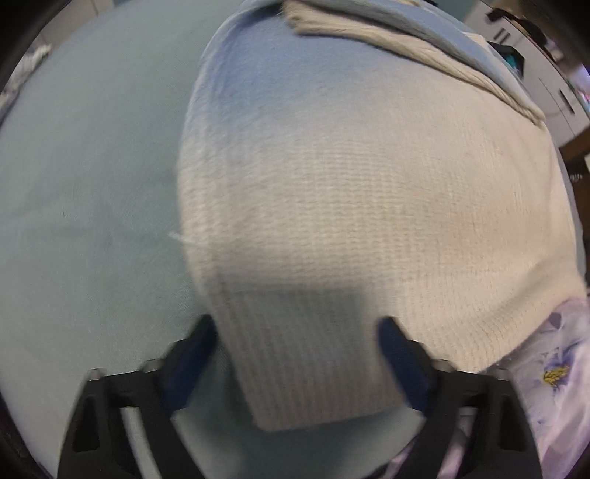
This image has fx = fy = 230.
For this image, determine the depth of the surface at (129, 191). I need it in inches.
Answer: 4.4 inches
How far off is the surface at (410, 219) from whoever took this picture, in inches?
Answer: 4.7 inches
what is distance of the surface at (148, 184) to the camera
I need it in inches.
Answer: 4.5 inches
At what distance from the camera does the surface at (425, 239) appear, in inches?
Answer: 4.7 inches
